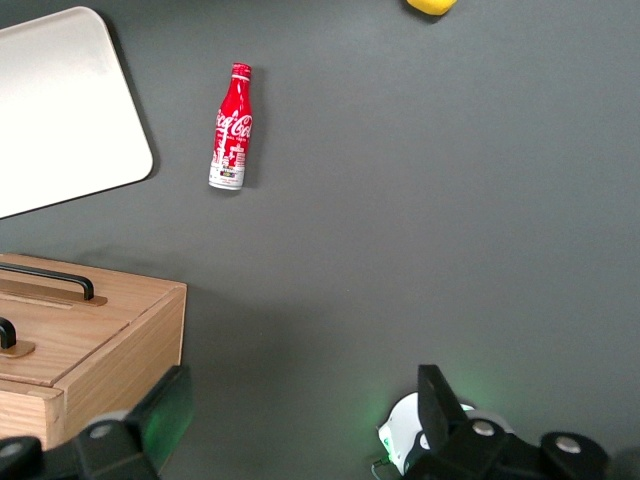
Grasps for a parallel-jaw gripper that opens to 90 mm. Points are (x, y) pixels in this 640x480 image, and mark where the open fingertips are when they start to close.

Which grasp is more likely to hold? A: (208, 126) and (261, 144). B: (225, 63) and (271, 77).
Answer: A

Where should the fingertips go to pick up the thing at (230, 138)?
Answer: [[213, 124], [257, 132]]

